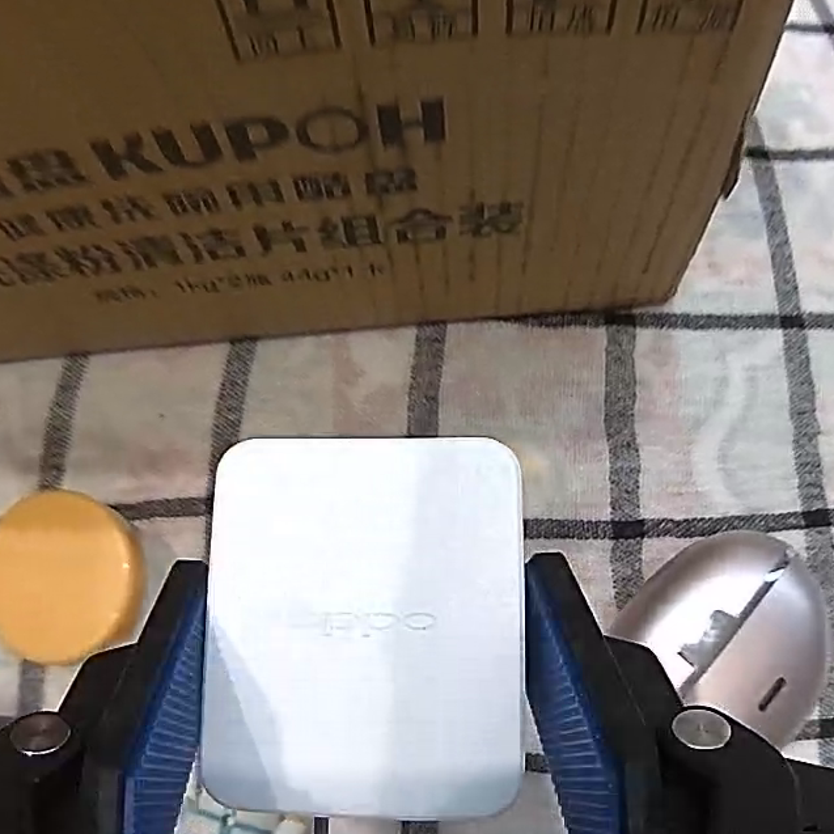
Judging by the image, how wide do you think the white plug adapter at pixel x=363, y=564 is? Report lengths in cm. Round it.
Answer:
4 cm
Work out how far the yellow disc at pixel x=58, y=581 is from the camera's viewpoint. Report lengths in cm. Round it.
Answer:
16 cm
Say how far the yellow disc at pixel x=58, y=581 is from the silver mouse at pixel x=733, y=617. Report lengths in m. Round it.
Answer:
0.15 m
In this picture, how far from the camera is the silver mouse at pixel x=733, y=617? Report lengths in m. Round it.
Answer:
0.15 m
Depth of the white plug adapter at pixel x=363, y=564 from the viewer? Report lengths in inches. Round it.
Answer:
4 in
